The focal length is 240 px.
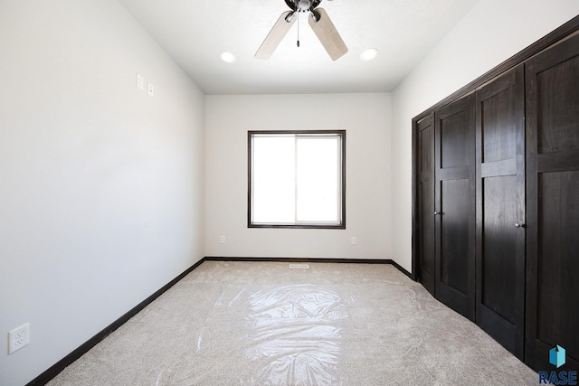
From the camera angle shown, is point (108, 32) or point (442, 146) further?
point (442, 146)

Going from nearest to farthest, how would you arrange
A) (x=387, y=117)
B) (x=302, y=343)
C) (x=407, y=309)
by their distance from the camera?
1. (x=302, y=343)
2. (x=407, y=309)
3. (x=387, y=117)

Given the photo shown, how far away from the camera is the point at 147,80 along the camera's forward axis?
2.40 meters

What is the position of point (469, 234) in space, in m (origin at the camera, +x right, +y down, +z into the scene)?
(1.55, 0.36, 2.07)

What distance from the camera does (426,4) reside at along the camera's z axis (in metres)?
1.97

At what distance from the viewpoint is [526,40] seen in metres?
1.55

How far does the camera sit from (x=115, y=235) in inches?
77.8

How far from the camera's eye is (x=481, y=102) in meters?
1.94

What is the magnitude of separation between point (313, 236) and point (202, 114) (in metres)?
2.64

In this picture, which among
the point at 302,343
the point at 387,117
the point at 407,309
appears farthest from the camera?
the point at 387,117

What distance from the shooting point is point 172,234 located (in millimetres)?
2912

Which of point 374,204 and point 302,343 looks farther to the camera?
point 374,204

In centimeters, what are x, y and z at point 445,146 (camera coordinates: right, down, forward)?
(156, -46, 240)

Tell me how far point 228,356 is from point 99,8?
272cm

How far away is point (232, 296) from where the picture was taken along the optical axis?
2.62m

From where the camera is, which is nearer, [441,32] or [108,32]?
[108,32]

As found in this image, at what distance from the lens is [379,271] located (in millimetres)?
3430

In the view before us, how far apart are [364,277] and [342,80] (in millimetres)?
2722

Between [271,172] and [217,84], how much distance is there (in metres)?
1.54

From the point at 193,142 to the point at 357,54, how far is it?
2.46 m

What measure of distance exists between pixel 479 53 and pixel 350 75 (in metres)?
1.52

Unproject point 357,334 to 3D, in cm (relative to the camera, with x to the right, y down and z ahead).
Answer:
(54, 112, 189)

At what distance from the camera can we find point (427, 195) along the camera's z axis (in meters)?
2.79
